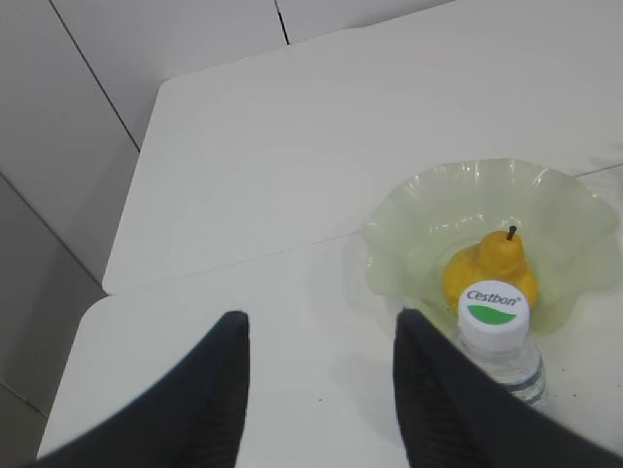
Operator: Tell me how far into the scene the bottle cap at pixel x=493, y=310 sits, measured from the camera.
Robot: 22.7 cm.
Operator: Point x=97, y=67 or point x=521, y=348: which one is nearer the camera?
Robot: Point x=521, y=348.
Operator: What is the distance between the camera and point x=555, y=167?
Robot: 54.7 cm.
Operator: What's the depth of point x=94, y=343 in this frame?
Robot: 51.8 cm.
